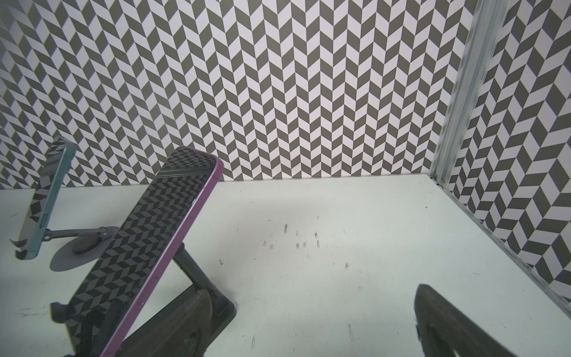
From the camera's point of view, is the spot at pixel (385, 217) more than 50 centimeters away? no
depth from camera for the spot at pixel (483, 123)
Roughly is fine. 36 centimeters
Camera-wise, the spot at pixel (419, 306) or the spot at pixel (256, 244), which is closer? the spot at pixel (419, 306)
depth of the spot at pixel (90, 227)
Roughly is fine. 35 centimeters
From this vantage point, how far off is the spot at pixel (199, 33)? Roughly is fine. 35 centimeters
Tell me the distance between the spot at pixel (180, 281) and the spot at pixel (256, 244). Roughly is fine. 11 centimeters
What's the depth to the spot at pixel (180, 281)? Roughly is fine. 26 centimeters
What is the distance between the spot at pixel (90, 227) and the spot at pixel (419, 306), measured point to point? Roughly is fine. 50 centimeters
